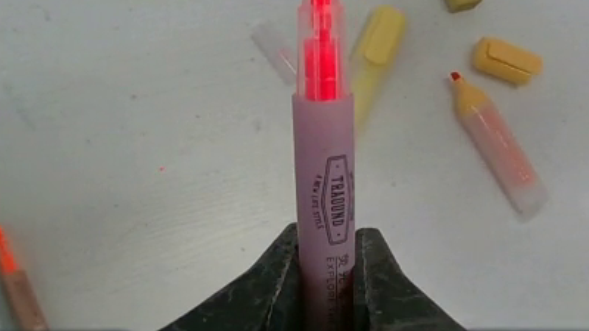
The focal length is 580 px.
The yellow cap, length end to end (cm)? Round it.
Answer:
5 centimetres
How far into the scene is the yellow cap, counting from the camera (cm)? Round it.
Answer:
39 centimetres
The uncapped pink highlighter — depth (cm)? Round it.
Answer:
10 centimetres
